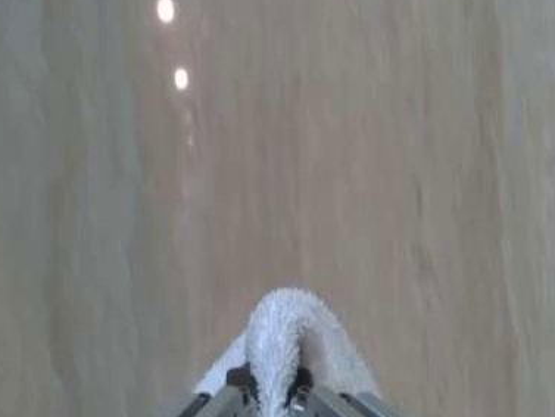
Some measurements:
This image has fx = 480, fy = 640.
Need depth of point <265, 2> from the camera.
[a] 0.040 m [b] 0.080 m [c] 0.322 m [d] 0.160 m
[c] 0.322 m
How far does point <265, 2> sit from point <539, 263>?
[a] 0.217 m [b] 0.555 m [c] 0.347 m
[a] 0.217 m
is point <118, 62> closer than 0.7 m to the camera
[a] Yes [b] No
[a] Yes
